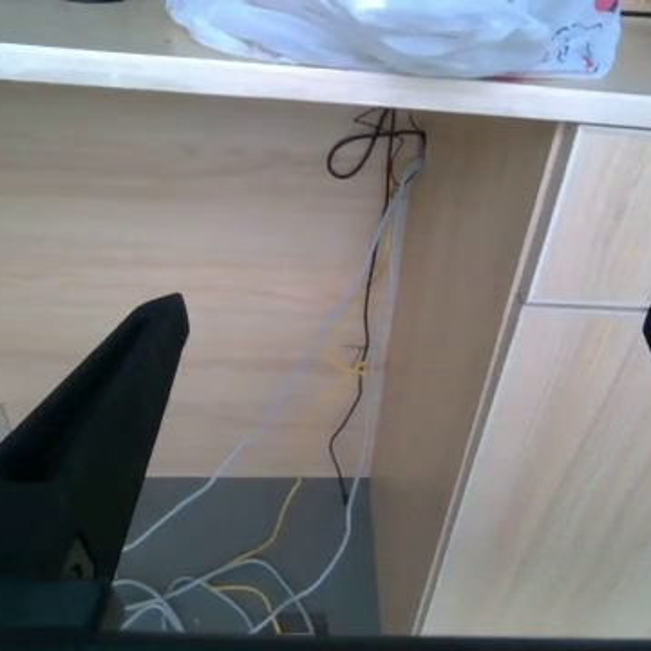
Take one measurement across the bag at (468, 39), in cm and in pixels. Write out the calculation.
Physical size ≈ 25.7 cm
Opposite edges: (196, 39), (619, 39)
Size in the image = 619 − 196 = 423 px
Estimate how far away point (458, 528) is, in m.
0.602
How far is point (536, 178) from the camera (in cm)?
38.9
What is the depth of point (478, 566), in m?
0.658
